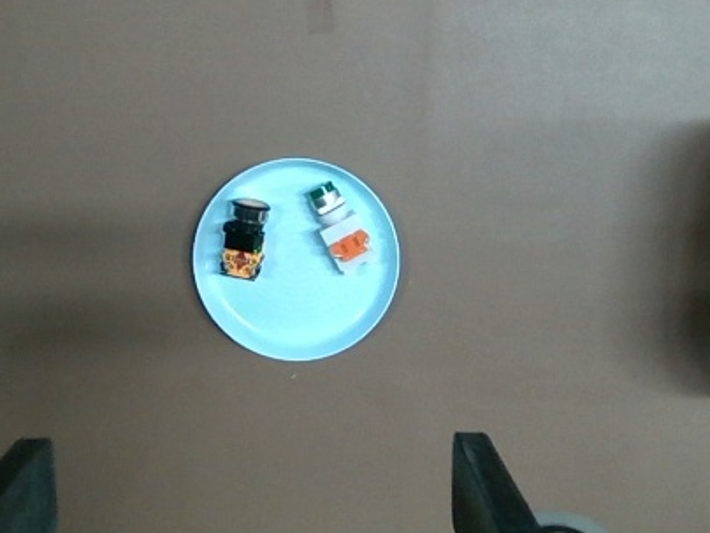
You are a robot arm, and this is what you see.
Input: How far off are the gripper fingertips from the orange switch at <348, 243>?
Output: 16.9 in
